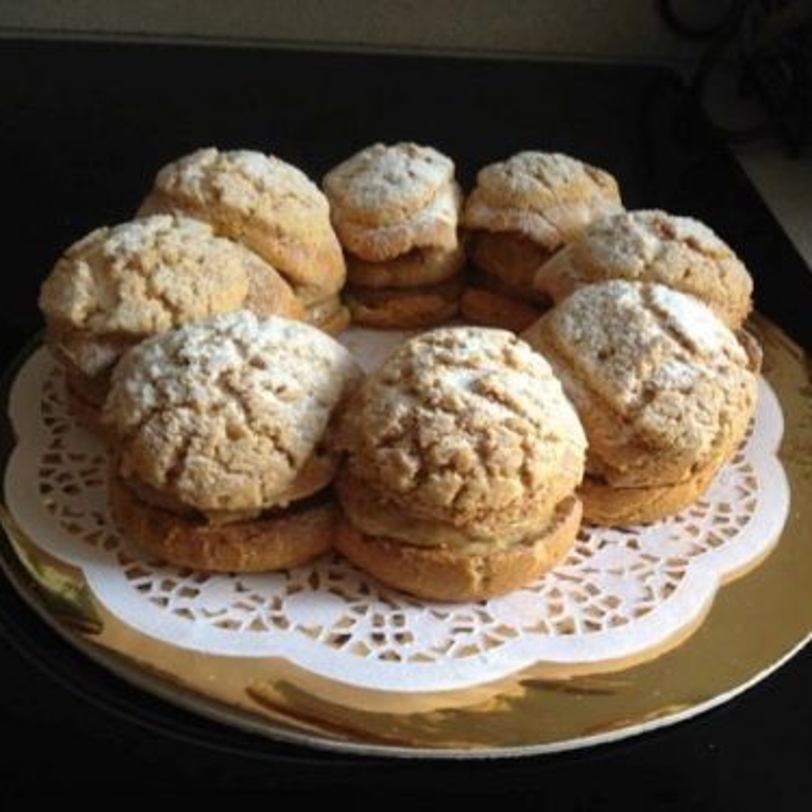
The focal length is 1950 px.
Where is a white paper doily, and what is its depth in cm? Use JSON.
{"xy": [375, 616], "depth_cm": 62.1}
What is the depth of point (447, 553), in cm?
62.0
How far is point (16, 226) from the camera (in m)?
0.856
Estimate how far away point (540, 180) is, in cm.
76.3
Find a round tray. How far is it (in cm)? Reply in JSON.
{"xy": [522, 700], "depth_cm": 59.2}
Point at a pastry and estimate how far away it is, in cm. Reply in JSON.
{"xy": [460, 466], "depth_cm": 61.0}
